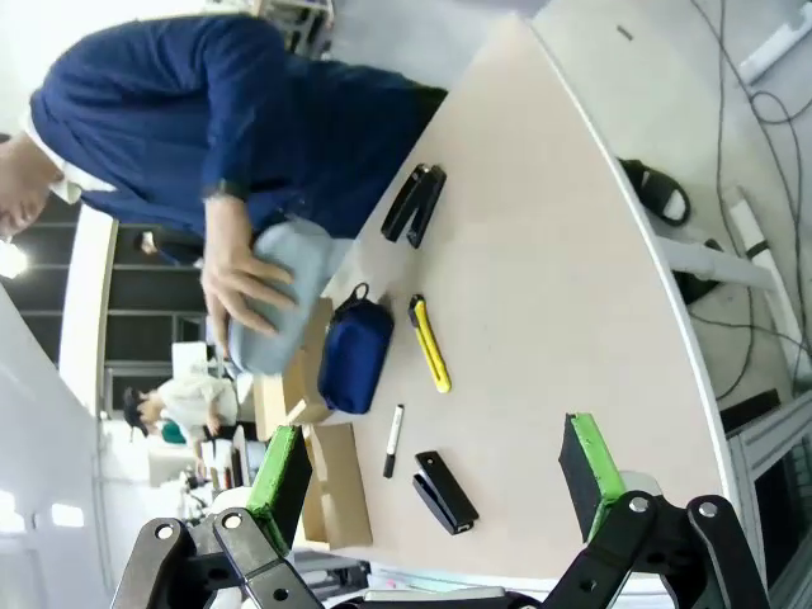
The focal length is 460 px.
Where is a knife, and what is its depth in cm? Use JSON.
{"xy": [429, 345], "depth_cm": 61.0}
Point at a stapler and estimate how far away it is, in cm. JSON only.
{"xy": [445, 491], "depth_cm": 54.7}
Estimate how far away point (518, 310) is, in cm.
47.2
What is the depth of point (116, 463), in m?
5.074
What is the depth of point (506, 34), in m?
0.474
